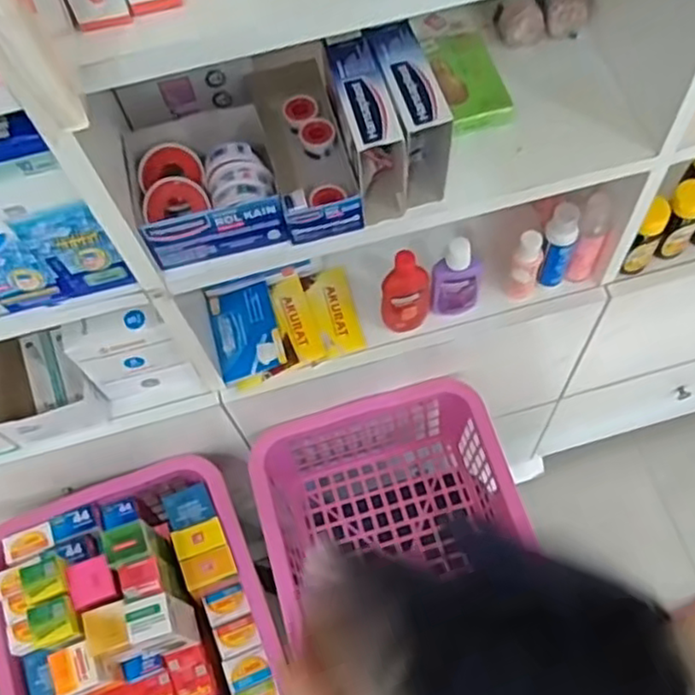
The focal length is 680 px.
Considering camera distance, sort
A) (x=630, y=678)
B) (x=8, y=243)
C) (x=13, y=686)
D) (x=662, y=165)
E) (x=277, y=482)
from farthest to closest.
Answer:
(x=277, y=482)
(x=13, y=686)
(x=662, y=165)
(x=8, y=243)
(x=630, y=678)

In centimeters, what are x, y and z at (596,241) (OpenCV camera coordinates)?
(28.3, -11.9, 77.6)

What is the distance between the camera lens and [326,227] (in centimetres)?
61.9

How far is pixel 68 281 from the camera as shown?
606 millimetres

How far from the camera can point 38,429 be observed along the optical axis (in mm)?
771

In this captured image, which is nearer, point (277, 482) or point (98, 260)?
point (98, 260)

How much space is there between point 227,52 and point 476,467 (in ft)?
2.042

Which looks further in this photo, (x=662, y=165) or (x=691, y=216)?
(x=691, y=216)

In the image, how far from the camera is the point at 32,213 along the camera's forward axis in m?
0.530

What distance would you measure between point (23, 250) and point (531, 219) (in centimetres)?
61.0

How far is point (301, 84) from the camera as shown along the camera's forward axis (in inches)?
27.11

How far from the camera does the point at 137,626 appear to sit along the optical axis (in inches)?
27.65

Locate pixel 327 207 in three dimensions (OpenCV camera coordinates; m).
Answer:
(-0.016, -0.118, 0.609)

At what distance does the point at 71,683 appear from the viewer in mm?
709

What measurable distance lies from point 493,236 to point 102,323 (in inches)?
19.57

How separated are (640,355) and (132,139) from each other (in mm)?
791

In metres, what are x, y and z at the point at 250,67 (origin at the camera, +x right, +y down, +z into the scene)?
(-0.091, -0.263, 0.692)

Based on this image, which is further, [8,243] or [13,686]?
[13,686]

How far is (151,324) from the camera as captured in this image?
2.359ft

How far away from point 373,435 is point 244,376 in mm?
289

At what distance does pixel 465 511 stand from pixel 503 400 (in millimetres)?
225

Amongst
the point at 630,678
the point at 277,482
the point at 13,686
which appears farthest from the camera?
the point at 277,482

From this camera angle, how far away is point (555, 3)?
2.312 feet
